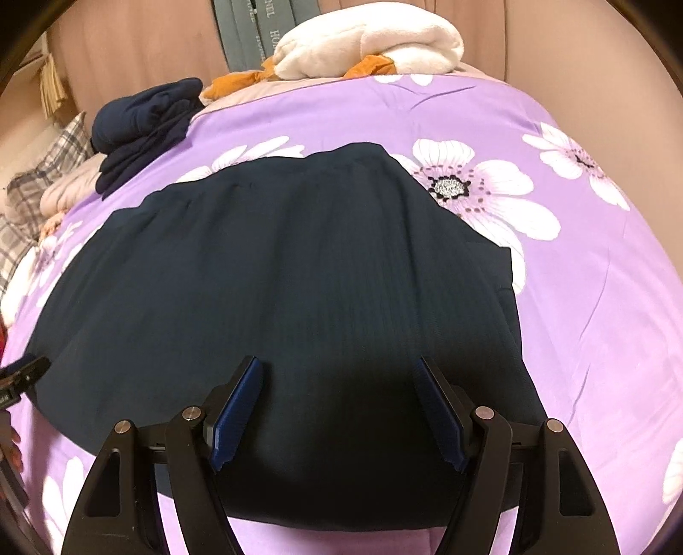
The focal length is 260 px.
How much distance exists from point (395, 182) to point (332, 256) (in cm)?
9.4

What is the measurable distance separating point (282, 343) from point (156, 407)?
0.084m

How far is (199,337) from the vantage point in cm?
13.4

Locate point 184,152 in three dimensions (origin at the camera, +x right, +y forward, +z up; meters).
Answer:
(-0.337, 0.441, 0.304)

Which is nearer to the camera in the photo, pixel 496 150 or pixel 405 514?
pixel 405 514

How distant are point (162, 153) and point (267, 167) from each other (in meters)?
0.382

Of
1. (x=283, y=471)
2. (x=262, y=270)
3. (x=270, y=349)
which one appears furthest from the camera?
(x=262, y=270)

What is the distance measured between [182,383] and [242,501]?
0.070 metres

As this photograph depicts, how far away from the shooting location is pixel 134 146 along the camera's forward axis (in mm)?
398

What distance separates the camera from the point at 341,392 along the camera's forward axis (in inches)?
4.41

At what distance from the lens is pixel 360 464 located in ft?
0.309

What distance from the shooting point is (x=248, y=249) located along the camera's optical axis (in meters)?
0.169

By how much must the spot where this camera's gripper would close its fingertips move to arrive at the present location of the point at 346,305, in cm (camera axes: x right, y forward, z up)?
(0.2, 0.7, 3.0)

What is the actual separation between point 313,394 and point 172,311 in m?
0.109

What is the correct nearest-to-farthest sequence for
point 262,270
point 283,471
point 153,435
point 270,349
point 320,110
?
point 153,435, point 283,471, point 270,349, point 262,270, point 320,110

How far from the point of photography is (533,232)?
0.183 meters

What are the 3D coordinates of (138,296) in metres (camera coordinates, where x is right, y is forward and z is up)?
(-0.159, 0.164, -0.003)

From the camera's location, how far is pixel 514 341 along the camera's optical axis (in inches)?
4.65

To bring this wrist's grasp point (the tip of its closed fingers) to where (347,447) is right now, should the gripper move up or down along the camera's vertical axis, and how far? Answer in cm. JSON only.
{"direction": "down", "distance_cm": 2.9}

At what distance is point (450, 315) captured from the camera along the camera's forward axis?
12.6cm

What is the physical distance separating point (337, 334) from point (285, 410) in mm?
44

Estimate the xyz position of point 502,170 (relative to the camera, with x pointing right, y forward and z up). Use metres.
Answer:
(0.196, 0.248, 0.147)

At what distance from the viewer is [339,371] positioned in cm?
11.7

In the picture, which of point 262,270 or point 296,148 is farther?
point 296,148

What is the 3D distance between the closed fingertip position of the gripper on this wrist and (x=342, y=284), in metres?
0.043

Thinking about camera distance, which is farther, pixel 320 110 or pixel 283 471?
pixel 320 110

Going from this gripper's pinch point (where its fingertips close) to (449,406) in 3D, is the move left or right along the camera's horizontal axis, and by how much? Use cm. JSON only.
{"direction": "right", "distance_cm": 3.6}
